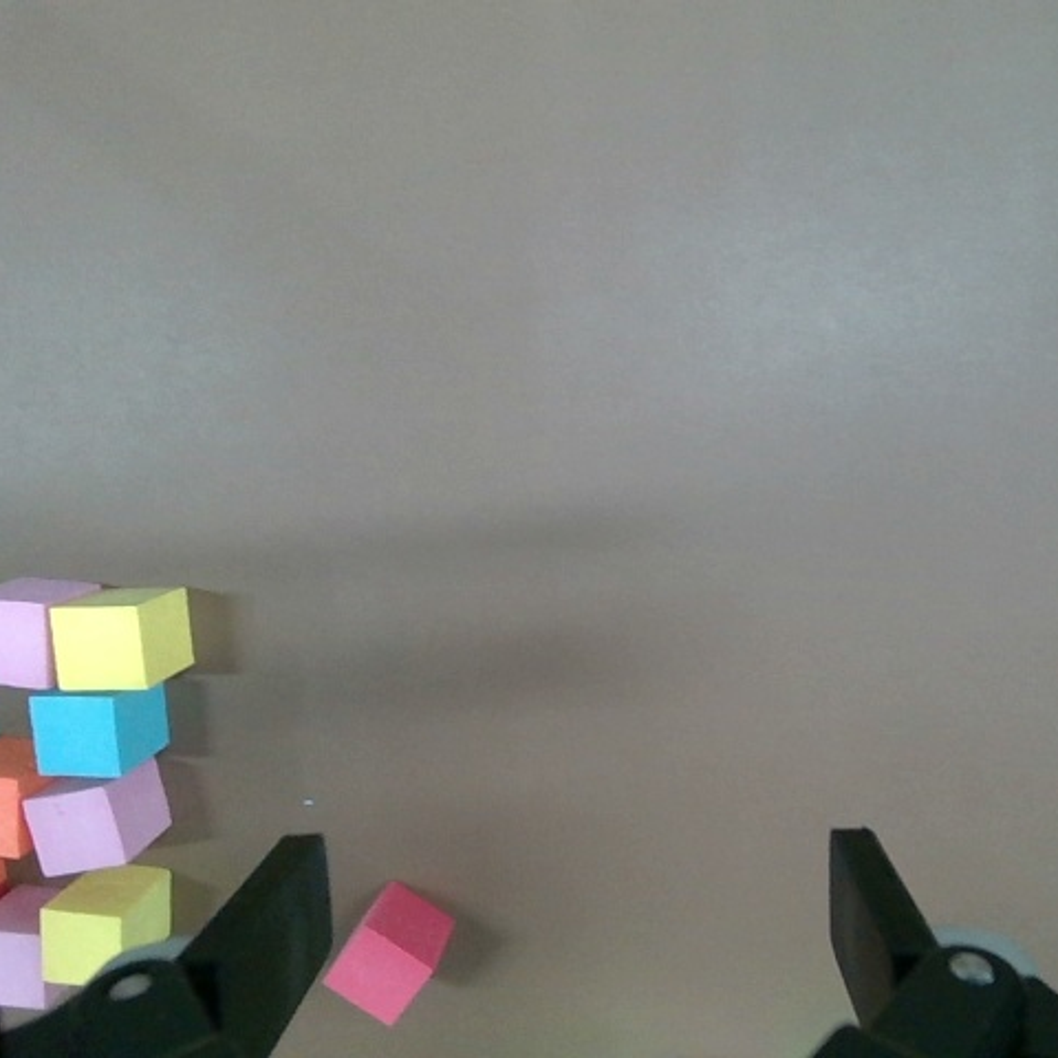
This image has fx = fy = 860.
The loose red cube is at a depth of 606 millimetres.
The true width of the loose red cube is 65 millimetres.
